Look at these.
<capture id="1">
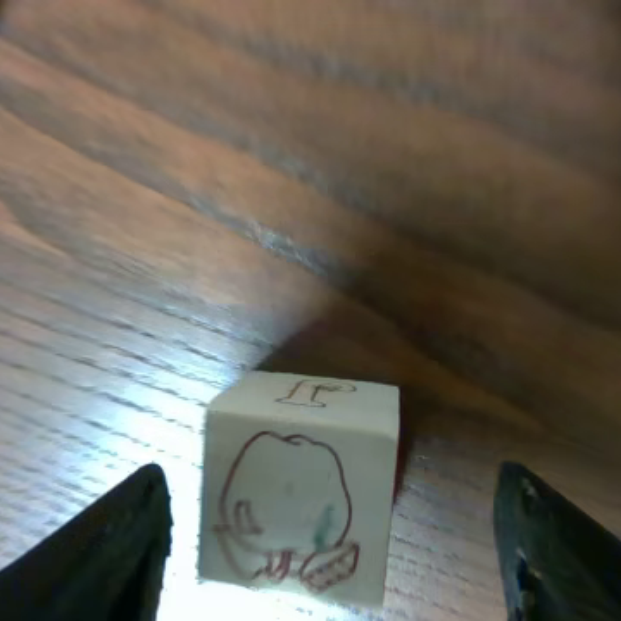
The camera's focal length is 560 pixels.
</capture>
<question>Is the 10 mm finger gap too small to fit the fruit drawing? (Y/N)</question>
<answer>Y</answer>
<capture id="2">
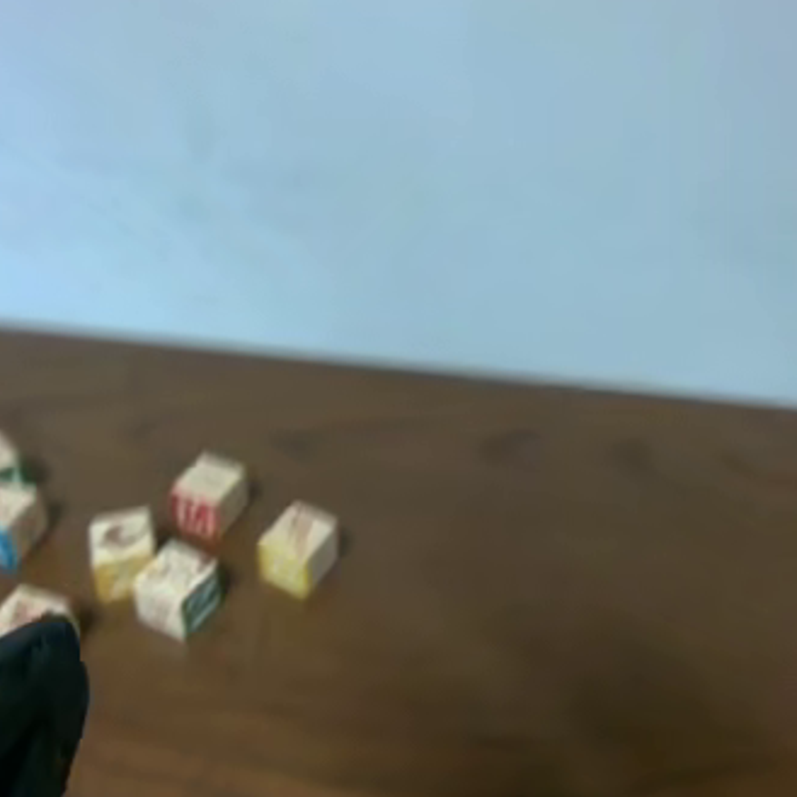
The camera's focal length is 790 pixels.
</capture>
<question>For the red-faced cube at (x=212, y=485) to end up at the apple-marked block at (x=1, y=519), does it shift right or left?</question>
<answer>left</answer>
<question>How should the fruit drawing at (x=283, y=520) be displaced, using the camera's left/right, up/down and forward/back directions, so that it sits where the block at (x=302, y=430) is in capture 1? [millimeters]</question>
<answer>right 3 mm, up 14 mm, back 1 mm</answer>
